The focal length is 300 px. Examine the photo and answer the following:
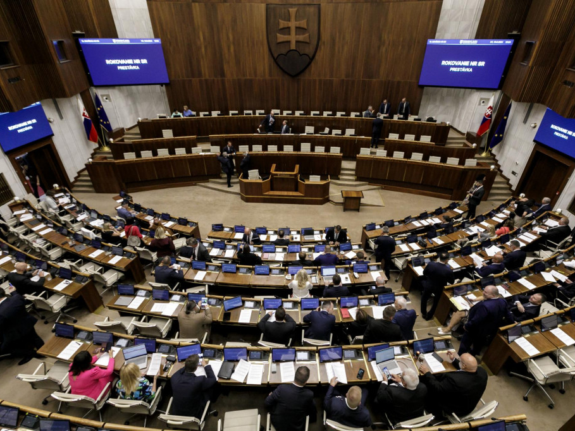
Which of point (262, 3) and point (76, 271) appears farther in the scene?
point (262, 3)

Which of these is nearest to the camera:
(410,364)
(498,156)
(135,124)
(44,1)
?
(410,364)

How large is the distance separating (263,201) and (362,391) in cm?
895

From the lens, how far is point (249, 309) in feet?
19.5

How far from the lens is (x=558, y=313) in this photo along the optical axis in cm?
542

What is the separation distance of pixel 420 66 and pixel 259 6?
8587mm

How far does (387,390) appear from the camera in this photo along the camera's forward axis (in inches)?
157

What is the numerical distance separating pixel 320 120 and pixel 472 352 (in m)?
12.1

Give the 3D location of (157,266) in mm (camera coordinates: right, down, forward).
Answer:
(-2807, 1107, 6643)

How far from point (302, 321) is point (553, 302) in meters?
5.88

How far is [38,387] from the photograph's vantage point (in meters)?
4.73

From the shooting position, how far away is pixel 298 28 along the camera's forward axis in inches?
604

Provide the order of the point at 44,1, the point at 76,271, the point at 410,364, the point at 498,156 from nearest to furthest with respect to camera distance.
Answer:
the point at 410,364 < the point at 76,271 < the point at 44,1 < the point at 498,156

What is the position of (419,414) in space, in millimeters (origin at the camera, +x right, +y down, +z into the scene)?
(1852, 2790, 4158)

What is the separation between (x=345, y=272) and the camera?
6996 mm

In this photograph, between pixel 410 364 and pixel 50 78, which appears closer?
pixel 410 364

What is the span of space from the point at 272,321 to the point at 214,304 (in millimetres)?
1517

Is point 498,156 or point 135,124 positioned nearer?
point 498,156

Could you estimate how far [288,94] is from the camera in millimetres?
17023

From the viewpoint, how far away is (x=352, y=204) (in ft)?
38.8

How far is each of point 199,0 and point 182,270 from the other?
1427 cm

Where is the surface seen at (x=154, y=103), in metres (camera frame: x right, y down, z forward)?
(-7.89, -6.69, 18.23)

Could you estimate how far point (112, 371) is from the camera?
468 cm
